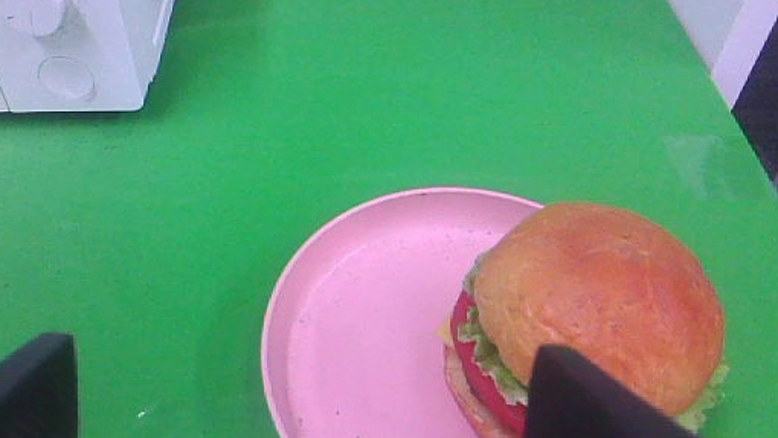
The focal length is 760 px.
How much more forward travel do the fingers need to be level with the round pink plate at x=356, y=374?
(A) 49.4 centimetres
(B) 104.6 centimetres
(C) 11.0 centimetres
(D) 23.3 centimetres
(D) 23.3 centimetres
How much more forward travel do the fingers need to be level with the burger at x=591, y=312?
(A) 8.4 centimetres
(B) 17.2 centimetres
(B) 17.2 centimetres
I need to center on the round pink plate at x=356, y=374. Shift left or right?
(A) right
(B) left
(A) right
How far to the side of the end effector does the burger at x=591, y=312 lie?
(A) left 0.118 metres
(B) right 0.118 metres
(B) right 0.118 metres
